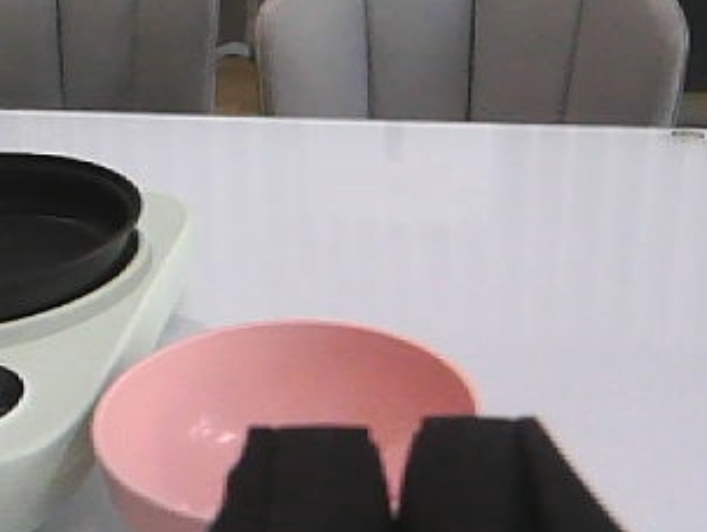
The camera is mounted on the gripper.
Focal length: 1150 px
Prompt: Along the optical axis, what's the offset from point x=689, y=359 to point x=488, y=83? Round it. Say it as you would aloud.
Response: Eighty centimetres

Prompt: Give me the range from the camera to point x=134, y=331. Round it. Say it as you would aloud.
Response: Forty-seven centimetres

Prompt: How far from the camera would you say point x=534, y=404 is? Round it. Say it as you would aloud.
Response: Fifty-two centimetres

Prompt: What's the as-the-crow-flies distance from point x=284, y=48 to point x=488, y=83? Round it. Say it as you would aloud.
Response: Twenty-five centimetres

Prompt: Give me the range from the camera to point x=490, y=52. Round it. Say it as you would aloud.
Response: One hundred thirty-six centimetres

